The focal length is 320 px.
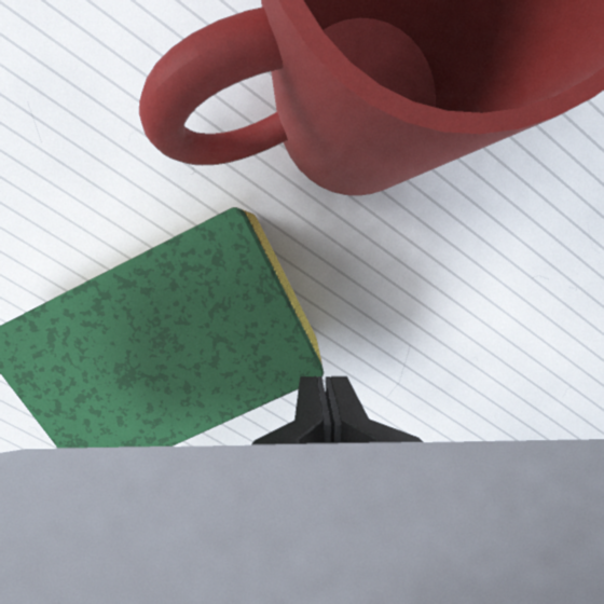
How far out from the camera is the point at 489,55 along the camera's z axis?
0.319 feet

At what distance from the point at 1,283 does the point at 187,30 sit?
0.140 meters

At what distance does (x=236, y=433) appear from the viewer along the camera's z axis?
0.561ft

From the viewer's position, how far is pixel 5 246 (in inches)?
5.76

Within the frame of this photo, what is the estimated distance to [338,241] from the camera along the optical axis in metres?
0.150

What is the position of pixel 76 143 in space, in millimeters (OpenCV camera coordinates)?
(-98, -68, 137)

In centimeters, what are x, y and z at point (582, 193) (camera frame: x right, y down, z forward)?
(13.1, -5.0, 14.8)

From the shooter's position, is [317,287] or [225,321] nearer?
[225,321]

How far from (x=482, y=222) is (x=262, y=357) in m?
0.119

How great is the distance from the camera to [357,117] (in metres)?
0.055

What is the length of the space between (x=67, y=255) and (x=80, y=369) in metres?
0.061

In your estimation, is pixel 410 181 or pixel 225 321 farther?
pixel 410 181

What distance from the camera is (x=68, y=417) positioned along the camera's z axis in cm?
12.3

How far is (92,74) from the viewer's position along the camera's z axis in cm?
13.2

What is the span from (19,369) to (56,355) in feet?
0.050

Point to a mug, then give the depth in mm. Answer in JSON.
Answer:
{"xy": [400, 57], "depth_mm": 130}

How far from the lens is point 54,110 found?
13.4cm

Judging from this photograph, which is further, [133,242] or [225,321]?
[133,242]

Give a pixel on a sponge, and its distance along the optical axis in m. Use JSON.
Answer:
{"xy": [163, 342], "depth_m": 0.117}
